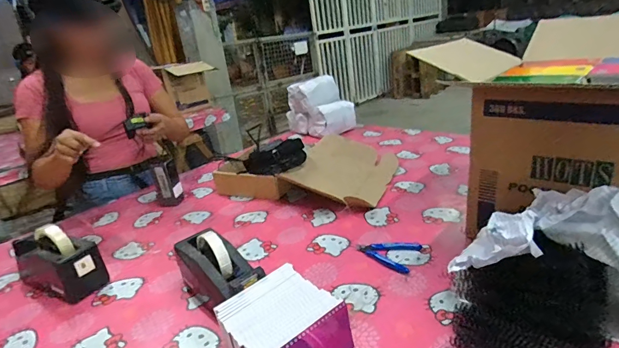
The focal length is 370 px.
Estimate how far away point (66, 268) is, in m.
0.69
